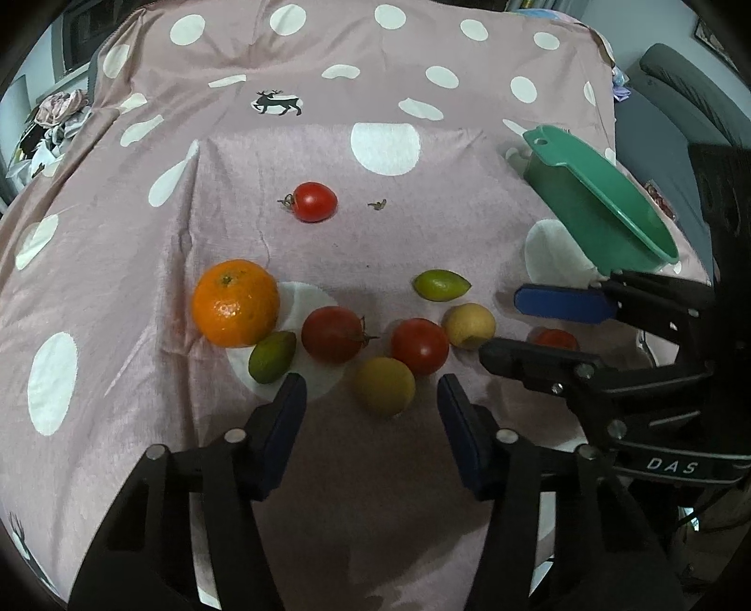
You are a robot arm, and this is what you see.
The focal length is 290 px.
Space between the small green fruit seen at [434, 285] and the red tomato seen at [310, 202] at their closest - 7.2 cm
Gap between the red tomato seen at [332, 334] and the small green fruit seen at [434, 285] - 4.4 cm
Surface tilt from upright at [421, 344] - 78 degrees
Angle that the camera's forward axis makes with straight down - 33 degrees
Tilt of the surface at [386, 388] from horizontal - 15 degrees
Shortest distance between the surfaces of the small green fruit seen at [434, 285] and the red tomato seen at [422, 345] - 2.9 cm
